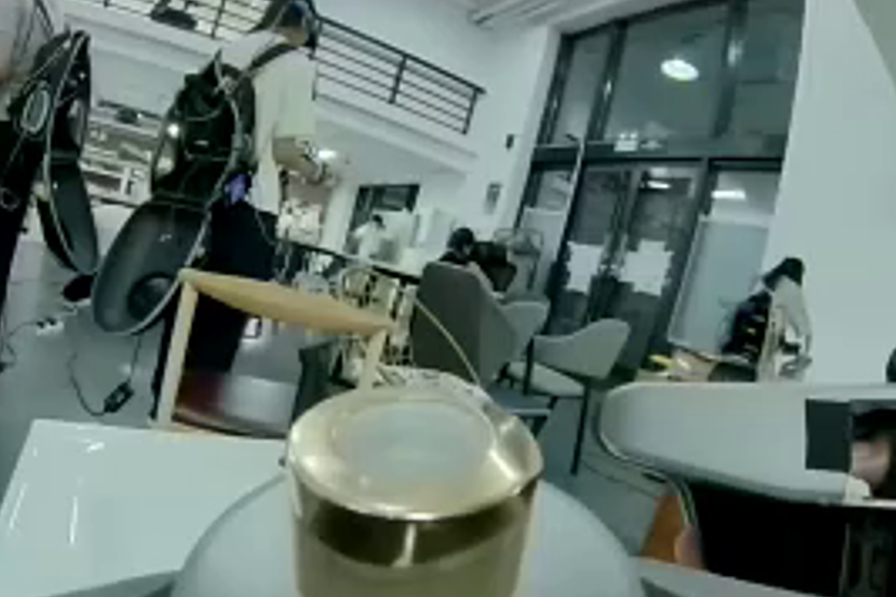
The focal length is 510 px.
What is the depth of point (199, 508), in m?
0.53
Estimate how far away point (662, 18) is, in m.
4.94
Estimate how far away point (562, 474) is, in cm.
238.8
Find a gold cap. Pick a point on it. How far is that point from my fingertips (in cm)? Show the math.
Where the fingertips would meet: pixel (443, 559), depth ≈ 11.0 cm
Gold cap: pixel (417, 487), depth ≈ 6.7 cm
Ahead = object depth − fingertip depth = 6.7 − 11.0 = -4.3 cm
Right of the fingertips ≈ -0.7 cm
Down from the fingertips ≈ -3.1 cm
Straight-line distance = √(ahead² + right² + down²) = √((-4.3)² + (-0.7)² + (-3.1)²) = 5.3 cm
